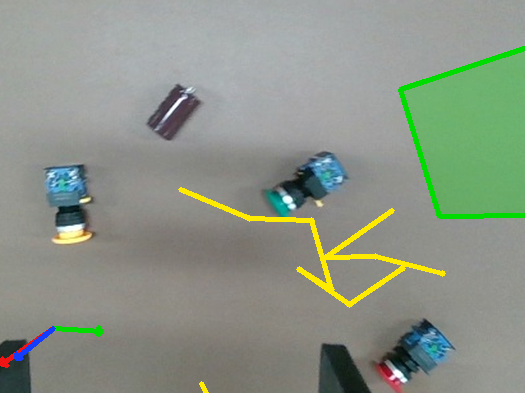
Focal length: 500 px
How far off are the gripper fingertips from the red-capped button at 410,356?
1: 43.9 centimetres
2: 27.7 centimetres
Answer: 1: 43.9 centimetres
